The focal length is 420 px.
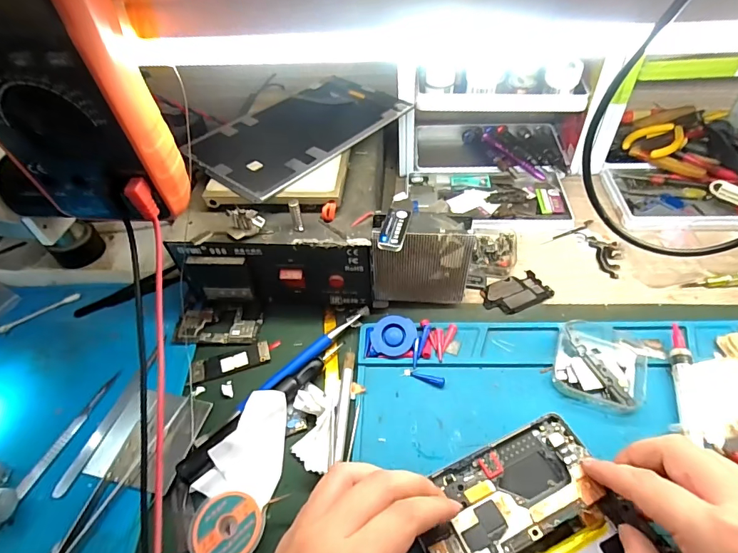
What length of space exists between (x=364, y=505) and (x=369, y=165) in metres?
0.279

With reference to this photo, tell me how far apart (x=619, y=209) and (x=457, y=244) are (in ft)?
0.789

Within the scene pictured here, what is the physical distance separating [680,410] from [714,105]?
1.428ft

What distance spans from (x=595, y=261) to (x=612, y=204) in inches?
3.88

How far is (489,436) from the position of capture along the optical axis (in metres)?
0.300

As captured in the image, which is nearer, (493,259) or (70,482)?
(70,482)

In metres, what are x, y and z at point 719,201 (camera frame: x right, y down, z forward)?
(0.382, -0.082, 0.450)

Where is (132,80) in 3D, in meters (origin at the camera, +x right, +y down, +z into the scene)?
(-0.123, -0.102, 0.221)

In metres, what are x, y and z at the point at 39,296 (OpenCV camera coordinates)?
(-0.322, 0.020, 0.417)

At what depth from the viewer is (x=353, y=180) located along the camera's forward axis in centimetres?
37.4

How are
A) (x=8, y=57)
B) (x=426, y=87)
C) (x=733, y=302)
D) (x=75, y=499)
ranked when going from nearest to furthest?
(x=8, y=57)
(x=75, y=499)
(x=733, y=302)
(x=426, y=87)

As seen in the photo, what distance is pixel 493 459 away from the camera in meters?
0.283

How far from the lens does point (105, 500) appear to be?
0.285m

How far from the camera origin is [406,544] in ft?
0.690

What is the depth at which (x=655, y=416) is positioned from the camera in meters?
0.301

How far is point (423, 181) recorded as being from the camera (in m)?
0.507

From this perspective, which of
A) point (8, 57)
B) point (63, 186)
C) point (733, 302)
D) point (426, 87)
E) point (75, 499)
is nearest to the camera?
point (8, 57)

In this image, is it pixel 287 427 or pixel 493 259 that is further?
pixel 493 259

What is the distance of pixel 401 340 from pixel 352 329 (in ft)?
0.151

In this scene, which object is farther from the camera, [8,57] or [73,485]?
[73,485]

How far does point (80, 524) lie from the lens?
27.3 centimetres

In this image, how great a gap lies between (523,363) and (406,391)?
3.85 inches

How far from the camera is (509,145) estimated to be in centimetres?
51.7
